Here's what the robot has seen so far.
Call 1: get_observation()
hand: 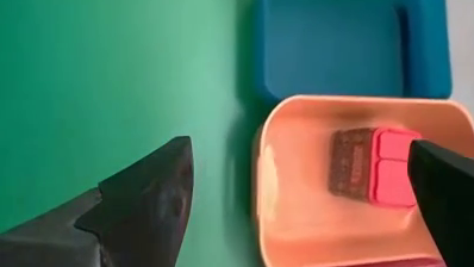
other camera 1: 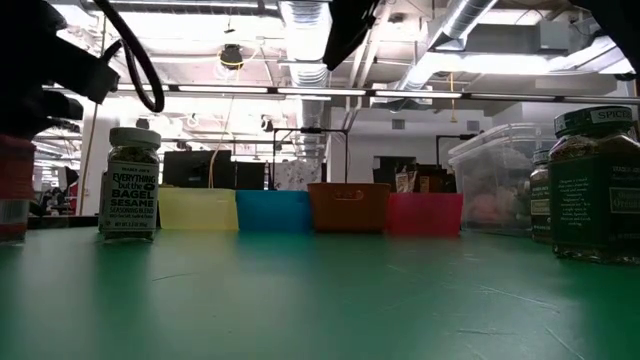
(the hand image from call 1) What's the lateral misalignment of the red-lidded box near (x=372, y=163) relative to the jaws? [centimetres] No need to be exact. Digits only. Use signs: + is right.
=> 7
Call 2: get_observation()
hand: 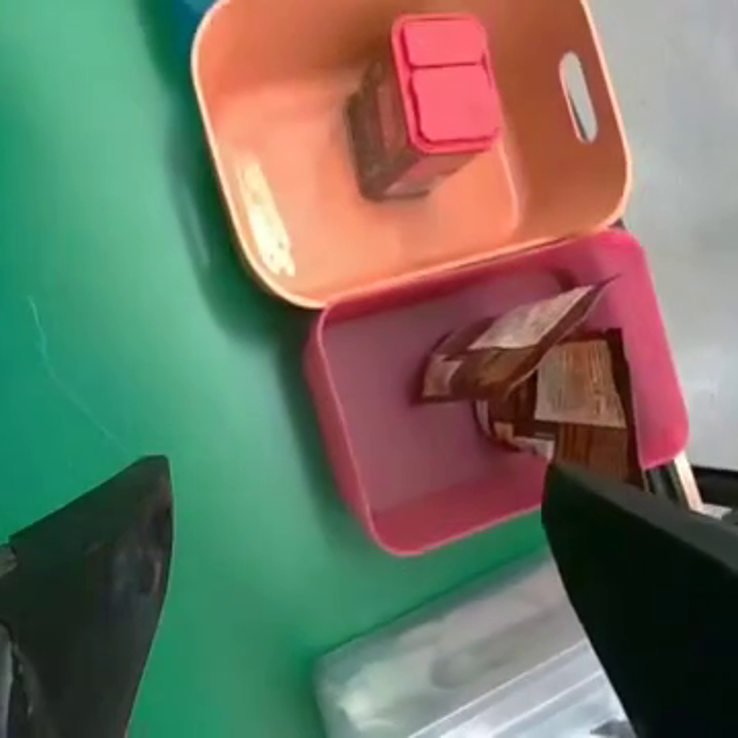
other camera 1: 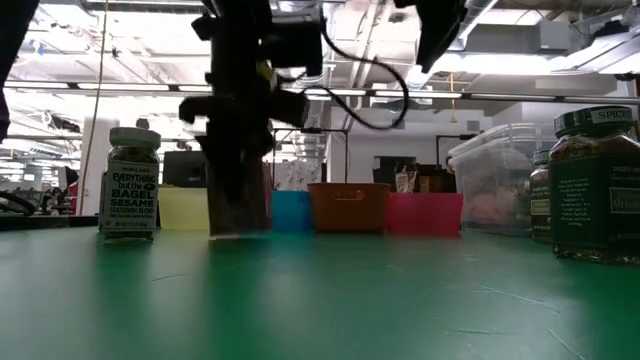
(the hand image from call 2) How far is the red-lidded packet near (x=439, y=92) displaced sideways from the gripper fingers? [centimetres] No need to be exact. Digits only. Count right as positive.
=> 5
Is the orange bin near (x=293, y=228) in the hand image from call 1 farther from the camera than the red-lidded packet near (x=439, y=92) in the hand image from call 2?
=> Yes
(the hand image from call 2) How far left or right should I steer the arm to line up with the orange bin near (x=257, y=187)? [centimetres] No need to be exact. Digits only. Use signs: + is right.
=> -4
